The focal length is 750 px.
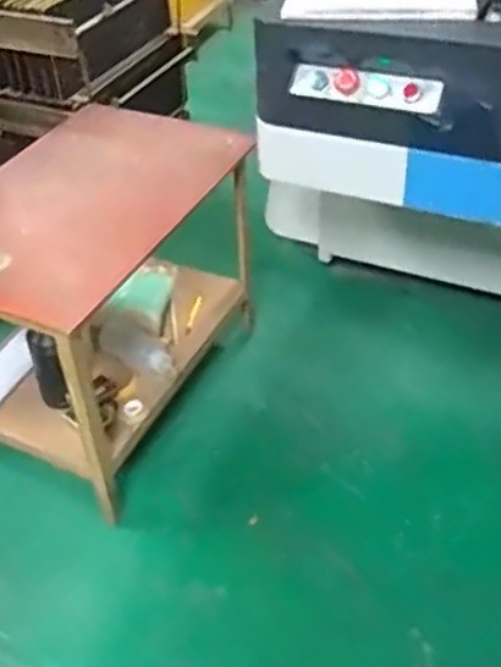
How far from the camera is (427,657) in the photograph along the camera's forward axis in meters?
1.271

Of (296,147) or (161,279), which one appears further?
(161,279)

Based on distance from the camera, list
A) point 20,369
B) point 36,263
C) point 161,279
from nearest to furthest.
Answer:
point 36,263 → point 20,369 → point 161,279

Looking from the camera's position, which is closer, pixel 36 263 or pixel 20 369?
pixel 36 263

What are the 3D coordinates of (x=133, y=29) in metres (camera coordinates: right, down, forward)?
(-0.303, -0.784, 1.874)

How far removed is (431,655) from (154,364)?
2.289 feet

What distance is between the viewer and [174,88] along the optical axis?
7.210 feet

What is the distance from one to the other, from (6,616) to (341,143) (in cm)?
98.0

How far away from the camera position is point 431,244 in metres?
1.813

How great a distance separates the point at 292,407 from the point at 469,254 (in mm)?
575

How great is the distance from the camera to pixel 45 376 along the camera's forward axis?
4.568 ft

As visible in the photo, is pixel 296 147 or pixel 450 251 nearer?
pixel 296 147

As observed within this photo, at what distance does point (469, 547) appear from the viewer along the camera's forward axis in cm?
140.2

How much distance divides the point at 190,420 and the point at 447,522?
1.759 ft

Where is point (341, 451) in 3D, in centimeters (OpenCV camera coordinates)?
(17.4, 22.7, 151.7)

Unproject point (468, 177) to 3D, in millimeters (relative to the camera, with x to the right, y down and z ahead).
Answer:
(335, -246, 1186)

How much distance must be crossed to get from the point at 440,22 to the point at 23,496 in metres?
1.138

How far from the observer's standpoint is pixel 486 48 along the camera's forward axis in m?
1.061

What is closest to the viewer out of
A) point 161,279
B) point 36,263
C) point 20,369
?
point 36,263

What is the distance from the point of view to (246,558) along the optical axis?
1.382 metres

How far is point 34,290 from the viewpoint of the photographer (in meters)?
1.230

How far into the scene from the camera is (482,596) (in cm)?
134.5

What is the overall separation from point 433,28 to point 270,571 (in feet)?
3.071
